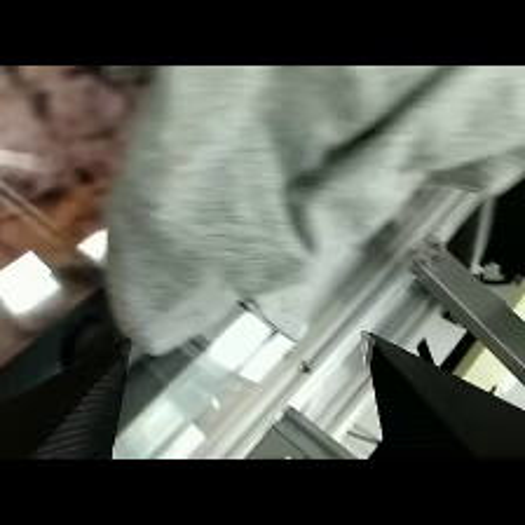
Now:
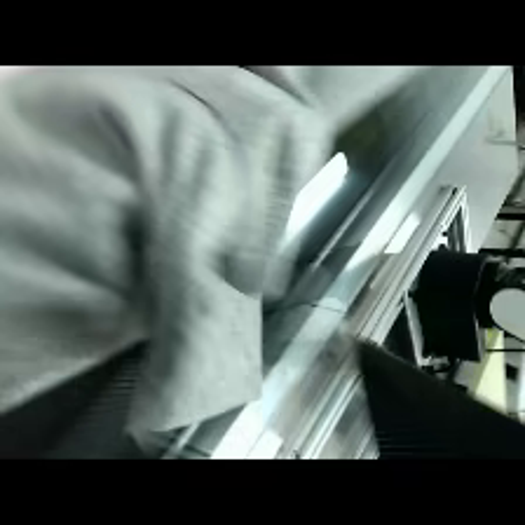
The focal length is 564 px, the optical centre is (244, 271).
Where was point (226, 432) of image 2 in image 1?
[221, 334]
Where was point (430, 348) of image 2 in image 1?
[491, 256]
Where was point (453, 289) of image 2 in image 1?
out of view
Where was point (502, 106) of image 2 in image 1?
out of view
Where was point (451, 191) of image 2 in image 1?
out of view
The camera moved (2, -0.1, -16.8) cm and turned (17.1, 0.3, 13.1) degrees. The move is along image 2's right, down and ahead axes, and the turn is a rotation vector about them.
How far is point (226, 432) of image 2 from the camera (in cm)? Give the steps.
In image 1: (221, 334)
Lens distortion: small
Corrected for the turn = (221, 334) rotated by (-17.1, -0.3, -13.1) degrees = (253, 519)
Disparity in y = 519 - 432 = 87 px
Pixels from centre = 519 - 271 = 248 px
Depth = (focal length · move down - pixels from centre · move ahead) / disparity = (564 · (-0.1) - 248 · (-16.8)) / 87 = (-56.4 - (-4166.4)) / 87 = 4110 / 87 = 47.2 cm
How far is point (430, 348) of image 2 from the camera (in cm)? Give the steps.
In image 1: (491, 256)
Lens distortion: small
Corrected for the turn = (491, 256) rotated by (-17.1, -0.3, -13.1) degrees = (502, 369)
Disparity in x = 502 - 430 = 72 px
Pixels from centre = 502 - 244 = 258 px
Depth = (focal length · move right - pixels from centre · move ahead) / disparity = (564 · 2 - 258 · (-16.8)) / 72 = (1128 - (-4334.4)) / 72 = 5462.4 / 72 = 75.9 cm
